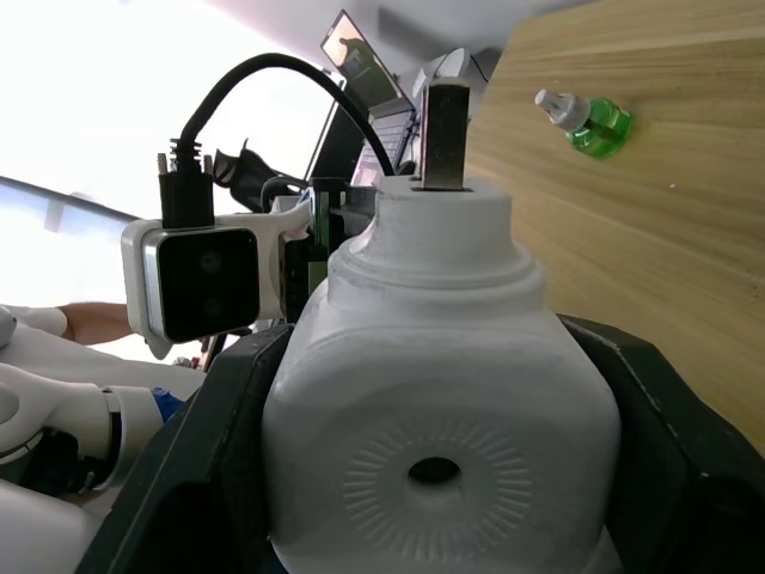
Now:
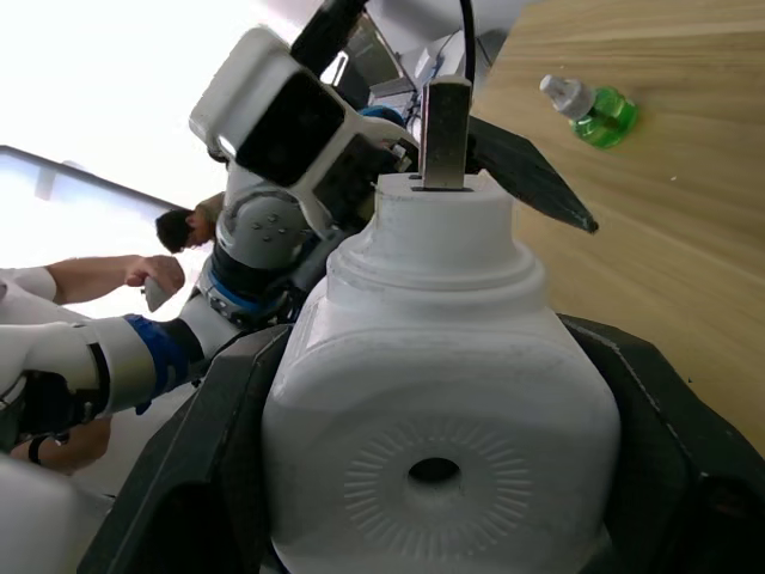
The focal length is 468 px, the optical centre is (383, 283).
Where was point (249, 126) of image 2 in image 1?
moved
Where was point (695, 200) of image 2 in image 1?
[694, 206]
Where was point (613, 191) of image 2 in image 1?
[613, 201]
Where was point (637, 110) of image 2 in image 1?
[632, 120]
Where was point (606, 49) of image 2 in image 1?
[599, 62]
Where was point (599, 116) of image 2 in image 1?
[595, 127]
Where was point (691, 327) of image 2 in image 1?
[698, 332]
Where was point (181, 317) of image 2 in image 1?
moved
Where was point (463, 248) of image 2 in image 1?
moved
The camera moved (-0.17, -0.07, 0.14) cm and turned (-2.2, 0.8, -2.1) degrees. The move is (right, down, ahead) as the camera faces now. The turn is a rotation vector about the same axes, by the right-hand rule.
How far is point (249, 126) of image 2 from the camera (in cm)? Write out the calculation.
In image 1: it moved, so can't triangulate
Estimated depth ≈ 15.3 cm
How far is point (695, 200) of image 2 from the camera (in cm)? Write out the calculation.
In image 1: (694, 206)
Lens distortion: small
Without the rotation = (694, 206) rotated by (2.2, -0.8, 2.1) degrees = (690, 200)
Disparity in x = 690 - 695 = -5 px, too small to triangulate
Estimated depth ≈ 30.1 cm
